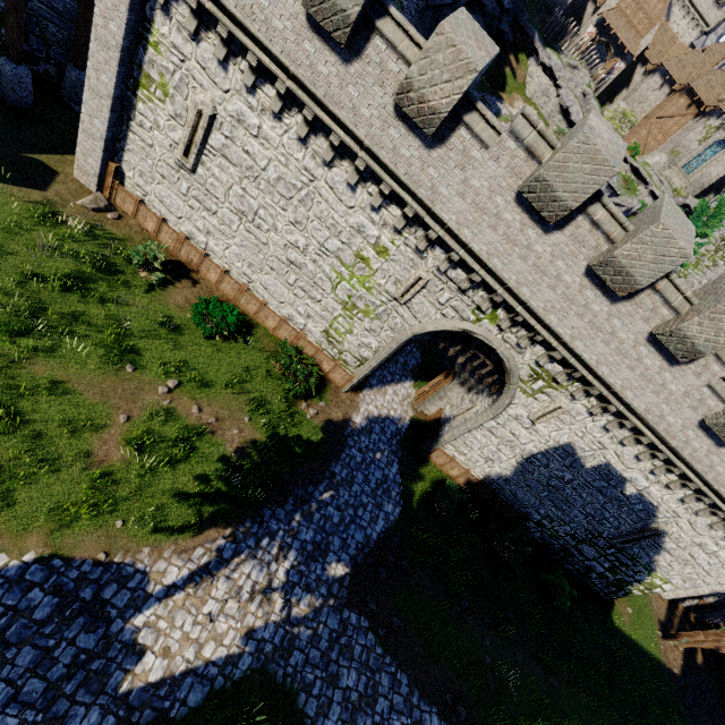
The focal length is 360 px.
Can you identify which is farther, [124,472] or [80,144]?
[80,144]

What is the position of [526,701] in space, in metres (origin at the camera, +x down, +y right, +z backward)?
(11.84, 5.71, -12.65)

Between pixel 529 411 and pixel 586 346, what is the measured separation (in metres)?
3.75

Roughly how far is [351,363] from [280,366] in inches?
120

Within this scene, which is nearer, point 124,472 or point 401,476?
point 124,472

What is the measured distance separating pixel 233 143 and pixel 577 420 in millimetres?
15967

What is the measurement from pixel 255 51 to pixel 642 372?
49.5 ft

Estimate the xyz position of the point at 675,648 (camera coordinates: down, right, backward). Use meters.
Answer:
(17.31, 18.96, -21.94)

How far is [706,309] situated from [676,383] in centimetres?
290

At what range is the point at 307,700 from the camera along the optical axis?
9422mm

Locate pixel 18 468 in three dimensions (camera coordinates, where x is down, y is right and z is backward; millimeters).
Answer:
(2506, -8136, -8578)

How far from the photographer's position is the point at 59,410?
9.68 metres

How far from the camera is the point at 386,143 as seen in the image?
10227 millimetres

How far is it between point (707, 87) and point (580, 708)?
182ft

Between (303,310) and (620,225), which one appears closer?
(620,225)

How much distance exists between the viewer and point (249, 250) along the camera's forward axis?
1408 centimetres

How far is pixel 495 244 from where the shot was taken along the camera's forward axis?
10891 mm

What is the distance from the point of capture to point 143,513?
957 cm

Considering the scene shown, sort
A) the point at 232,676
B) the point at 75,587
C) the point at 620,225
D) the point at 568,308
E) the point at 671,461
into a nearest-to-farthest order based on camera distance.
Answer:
the point at 75,587
the point at 232,676
the point at 620,225
the point at 568,308
the point at 671,461

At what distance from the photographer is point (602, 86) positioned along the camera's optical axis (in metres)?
41.9

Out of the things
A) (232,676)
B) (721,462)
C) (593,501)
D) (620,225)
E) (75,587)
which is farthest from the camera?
(593,501)

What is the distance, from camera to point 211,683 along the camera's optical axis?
857 cm

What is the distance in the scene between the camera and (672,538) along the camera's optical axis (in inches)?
643
